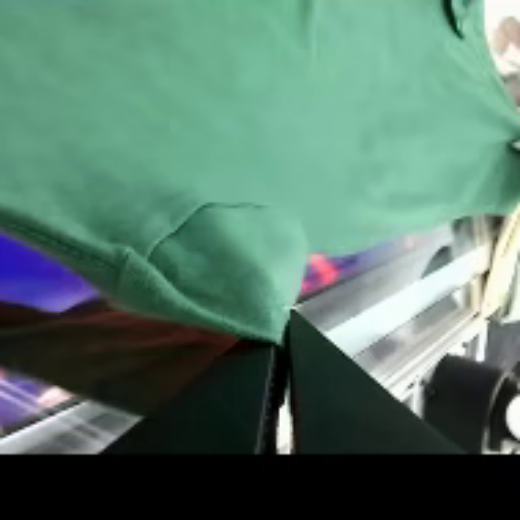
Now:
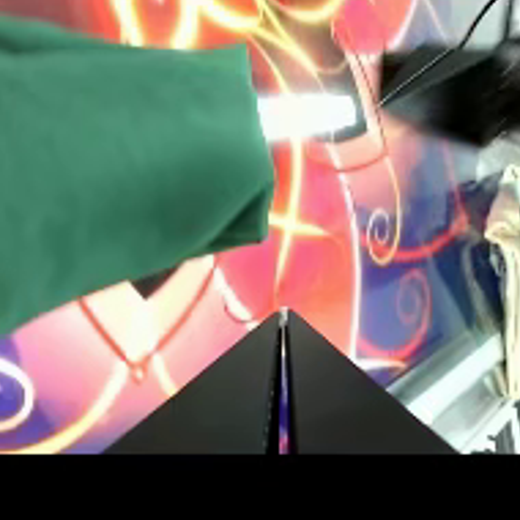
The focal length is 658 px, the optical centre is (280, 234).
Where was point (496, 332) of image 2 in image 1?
[488, 241]
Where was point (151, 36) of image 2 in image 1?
out of view
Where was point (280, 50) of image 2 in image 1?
out of view
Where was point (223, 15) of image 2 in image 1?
out of view
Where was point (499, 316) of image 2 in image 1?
[495, 222]
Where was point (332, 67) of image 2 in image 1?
out of view
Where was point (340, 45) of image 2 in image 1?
out of view
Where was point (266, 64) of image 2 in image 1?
out of view
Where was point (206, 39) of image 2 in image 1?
out of view
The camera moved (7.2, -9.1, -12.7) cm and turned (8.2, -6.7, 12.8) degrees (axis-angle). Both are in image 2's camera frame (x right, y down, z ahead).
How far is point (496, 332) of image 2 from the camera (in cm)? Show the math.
Match in image 1: (488, 241)
Lens distortion: small
With the camera's turn undone = (488, 241) rotated by (-8.2, 6.7, -12.8) degrees = (584, 280)
Shift in x = 584 - 496 = 88 px
Pixels from centre = 584 - 280 = 304 px
Depth = (focal length * move right - pixels from centre * move ahead) / shift = (658 * 7.2 - 304 * (-12.7)) / 88 = (4737.6 - (-3860.8)) / 88 = 8598.4 / 88 = 97.7 cm
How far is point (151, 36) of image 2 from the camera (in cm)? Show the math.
Match in image 1: out of view, so can't triangulate
Depth: about 51.6 cm
